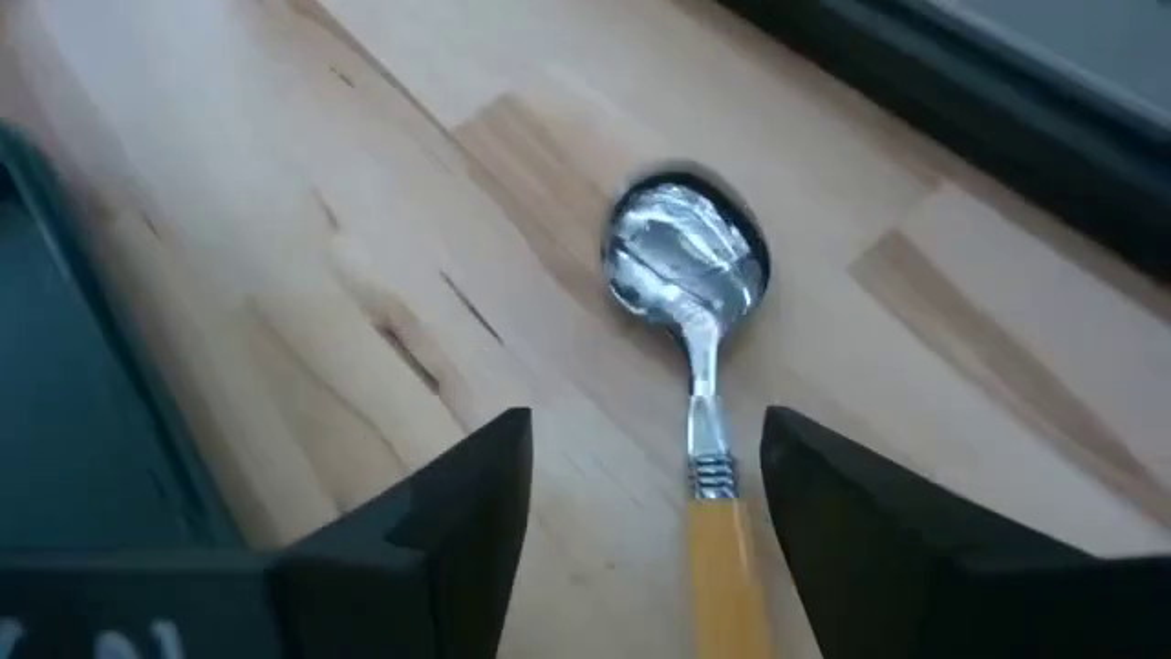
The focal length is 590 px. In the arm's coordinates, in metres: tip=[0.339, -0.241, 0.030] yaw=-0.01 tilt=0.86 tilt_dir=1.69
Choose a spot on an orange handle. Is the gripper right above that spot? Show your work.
Orange handle: at (723, 550)
Where the gripper would land: (661, 494)
Offset right in the picture ~ 0.014 m
Offset up in the picture ~ -0.014 m
Picture right, in the arm's axes = (cos(yaw), sin(yaw)) = (cos(-0.01), sin(-0.01)) = (1.000, -0.010)
Picture up, in the arm's axes = (-sin(yaw), cos(yaw)) = (0.010, 1.000)
Move = offset right * picture right + offset up * picture up = 0.014 * (1.000, -0.010) + (-0.014) * (0.010, 1.000) = (0.014, -0.014) m
Target = tip + move = (0.339, -0.241) + (0.014, -0.014) = (0.353, -0.255) m
Distance to move = sqrt(0.014**2 + (-0.014)**2) = 0.01980 m
Lined up (within 0.02 m)? 0.01980 < 0.02, so yes
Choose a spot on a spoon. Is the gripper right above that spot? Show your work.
Spoon: at (688, 266)
Where the gripper would land: (661, 494)
Offset right in the picture ~ 0.011 m
Offset up in the picture ~ 0.057 m
Picture right, in the arm's axes = (cos(yaw), sin(yaw)) = (cos(-0.01), sin(-0.01)) = (1.000, -0.010)
Picture up, in the arm's axes = (-sin(yaw), cos(yaw)) = (0.010, 1.000)
Move = offset right * picture right + offset up * picture up = 0.011 * (1.000, -0.010) + 0.057 * (0.010, 1.000) = (0.012, 0.057) m
Target = tip + move = (0.339, -0.241) + (0.012, 0.057) = (0.351, -0.184) m
Distance to move = sqrt(0.012**2 + 0.057**2) = 0.058 m
Lined up (within 0.02 m)? 0.058 >= 0.02, so no
